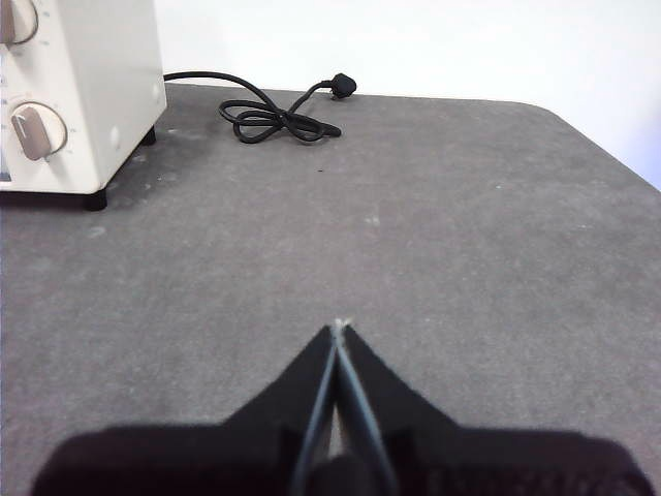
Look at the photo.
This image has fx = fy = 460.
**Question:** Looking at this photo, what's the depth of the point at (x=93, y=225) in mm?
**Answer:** Roughly 374 mm from the viewpoint.

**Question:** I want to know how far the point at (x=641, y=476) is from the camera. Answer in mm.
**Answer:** About 54 mm from the camera.

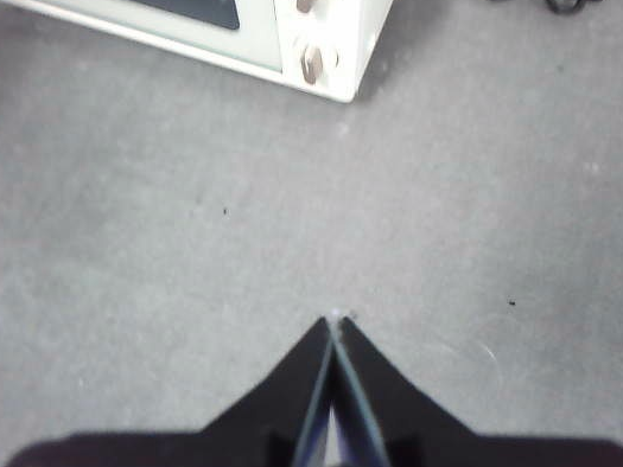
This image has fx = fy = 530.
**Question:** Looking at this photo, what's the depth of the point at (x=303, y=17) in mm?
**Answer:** Roughly 386 mm from the viewpoint.

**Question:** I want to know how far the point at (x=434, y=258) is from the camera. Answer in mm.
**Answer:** About 441 mm from the camera.

